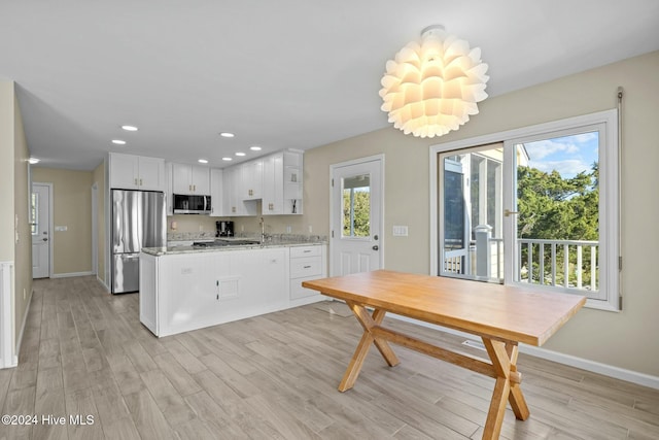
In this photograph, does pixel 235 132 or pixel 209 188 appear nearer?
pixel 235 132

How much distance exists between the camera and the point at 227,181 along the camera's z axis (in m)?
6.75

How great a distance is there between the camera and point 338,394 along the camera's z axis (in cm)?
220

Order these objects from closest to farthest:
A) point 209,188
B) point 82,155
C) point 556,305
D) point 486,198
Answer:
point 556,305 → point 486,198 → point 82,155 → point 209,188

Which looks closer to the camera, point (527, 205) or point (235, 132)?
point (527, 205)

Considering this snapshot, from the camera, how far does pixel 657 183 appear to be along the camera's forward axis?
7.38 ft

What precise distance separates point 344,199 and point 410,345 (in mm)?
2777

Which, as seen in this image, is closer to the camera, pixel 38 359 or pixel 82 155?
pixel 38 359

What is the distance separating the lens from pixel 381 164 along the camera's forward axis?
160 inches

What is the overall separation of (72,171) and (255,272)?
18.7 feet

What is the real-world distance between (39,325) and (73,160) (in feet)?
11.2

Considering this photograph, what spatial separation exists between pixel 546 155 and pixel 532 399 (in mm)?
1998

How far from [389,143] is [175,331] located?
3.27 metres

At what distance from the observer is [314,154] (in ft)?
16.8

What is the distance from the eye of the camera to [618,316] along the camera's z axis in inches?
94.8

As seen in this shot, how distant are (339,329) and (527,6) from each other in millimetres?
3129

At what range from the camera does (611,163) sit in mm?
2426

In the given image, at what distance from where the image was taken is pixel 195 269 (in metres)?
3.56

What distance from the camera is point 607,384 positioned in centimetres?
231

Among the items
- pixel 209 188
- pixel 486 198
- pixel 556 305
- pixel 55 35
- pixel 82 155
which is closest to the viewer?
pixel 556 305

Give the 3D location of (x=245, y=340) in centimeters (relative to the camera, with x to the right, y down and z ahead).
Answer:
(-84, 121, 321)

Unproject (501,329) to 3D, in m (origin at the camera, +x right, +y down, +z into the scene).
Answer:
(0.71, 0.45, 1.32)

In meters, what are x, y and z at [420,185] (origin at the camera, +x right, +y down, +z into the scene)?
(1.05, -0.39, 3.67)
